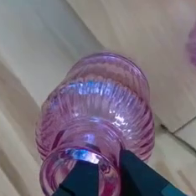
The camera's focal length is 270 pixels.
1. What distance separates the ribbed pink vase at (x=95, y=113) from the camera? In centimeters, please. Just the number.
11.6
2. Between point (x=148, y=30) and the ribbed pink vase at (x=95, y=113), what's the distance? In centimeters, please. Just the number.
18.3
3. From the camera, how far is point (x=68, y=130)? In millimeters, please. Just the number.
110
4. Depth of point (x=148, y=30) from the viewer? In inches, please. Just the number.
10.9
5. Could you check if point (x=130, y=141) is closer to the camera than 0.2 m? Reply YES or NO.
YES
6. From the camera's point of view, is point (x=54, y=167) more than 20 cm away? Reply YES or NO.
NO
